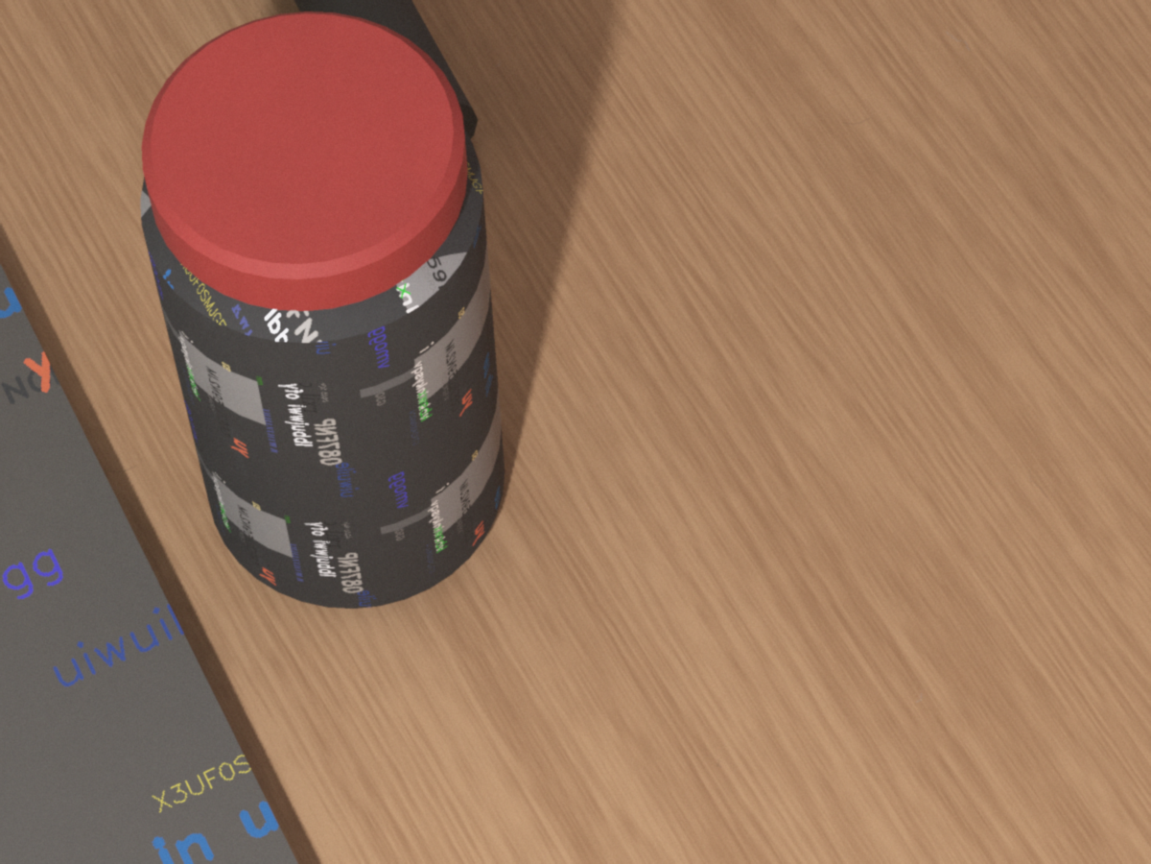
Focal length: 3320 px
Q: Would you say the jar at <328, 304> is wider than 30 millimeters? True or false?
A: True.
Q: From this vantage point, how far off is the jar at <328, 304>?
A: 612 millimeters.
